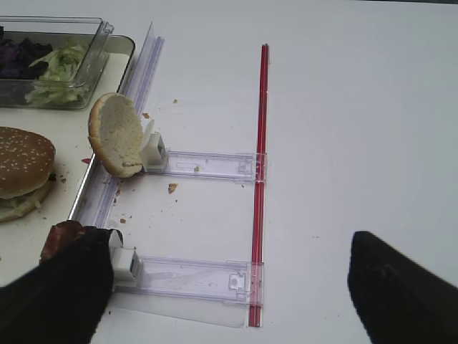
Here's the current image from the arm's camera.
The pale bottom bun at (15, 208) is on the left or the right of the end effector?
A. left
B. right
A
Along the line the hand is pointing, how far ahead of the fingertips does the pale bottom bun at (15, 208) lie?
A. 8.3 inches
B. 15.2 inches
A
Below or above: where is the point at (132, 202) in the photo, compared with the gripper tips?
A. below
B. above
B
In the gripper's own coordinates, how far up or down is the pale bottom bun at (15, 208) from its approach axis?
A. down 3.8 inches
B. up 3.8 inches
A
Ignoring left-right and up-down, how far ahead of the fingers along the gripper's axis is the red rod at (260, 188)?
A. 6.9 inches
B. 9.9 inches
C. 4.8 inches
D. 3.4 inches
B
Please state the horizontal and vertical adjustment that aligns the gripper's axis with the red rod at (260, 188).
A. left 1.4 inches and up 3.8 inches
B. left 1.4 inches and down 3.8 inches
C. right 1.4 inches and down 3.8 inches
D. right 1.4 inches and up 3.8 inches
C
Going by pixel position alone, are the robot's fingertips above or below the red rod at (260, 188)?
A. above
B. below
B
